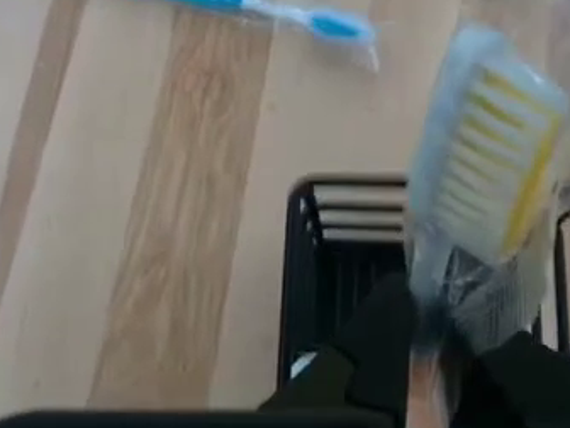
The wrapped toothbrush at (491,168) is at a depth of 7.8 centimeters.
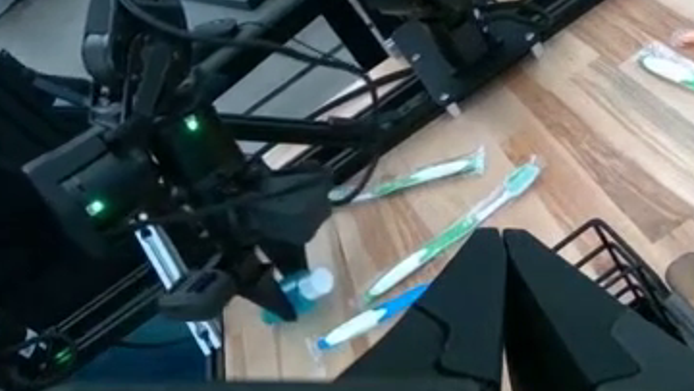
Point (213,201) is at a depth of 49.1 centimeters.
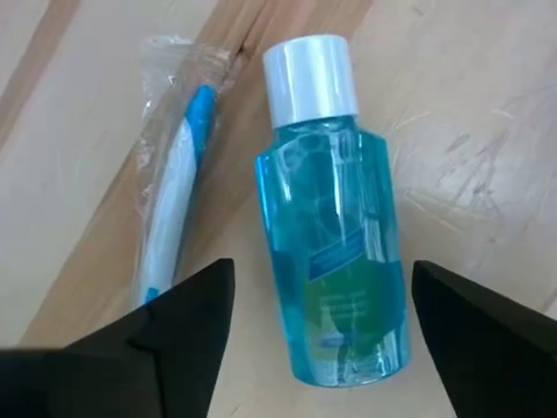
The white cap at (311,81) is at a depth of 8.9 centimeters.
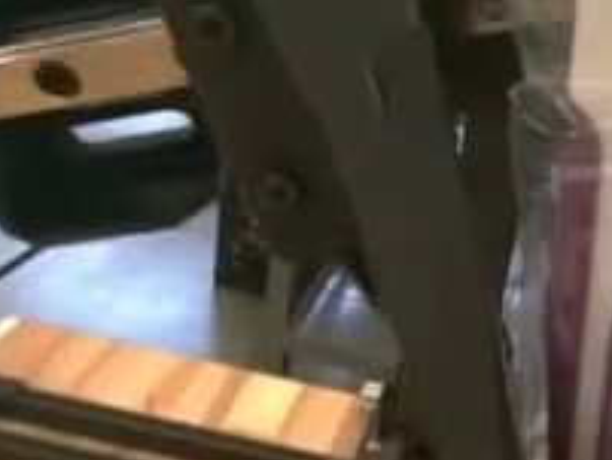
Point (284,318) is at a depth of 232.3 centimeters.
